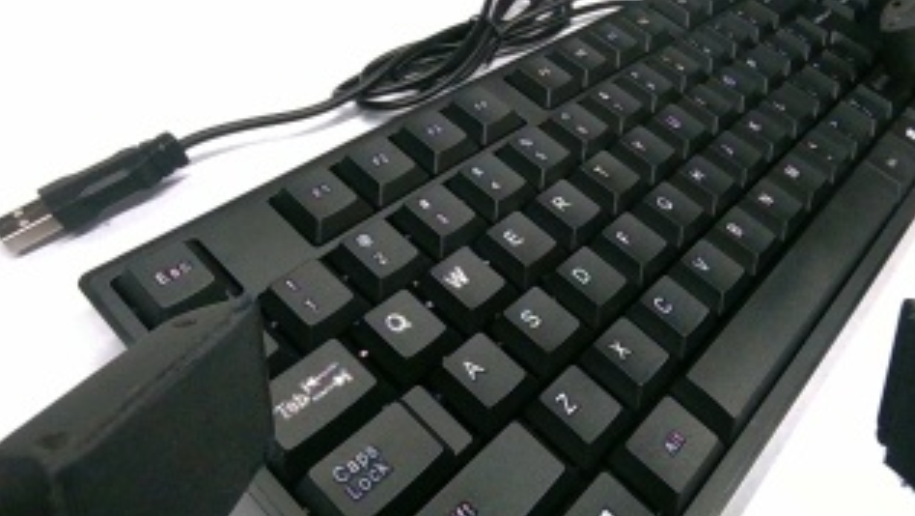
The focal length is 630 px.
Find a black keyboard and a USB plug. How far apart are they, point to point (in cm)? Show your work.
Black keyboard: at (557, 273), depth: about 15.2 cm
USB plug: at (76, 198), depth: about 15.4 cm
Difference across the image: about 12.0 cm
Depth difference = 15.4 - 15.2 = 0.2 cm
Straight-line distance = sqrt(difference across the image^2 + depth difference^2) = sqrt(12.0^2 + 0.2^2) = 12.0 cm
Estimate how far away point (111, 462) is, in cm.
5.7
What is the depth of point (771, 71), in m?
0.230
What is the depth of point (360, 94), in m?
0.195
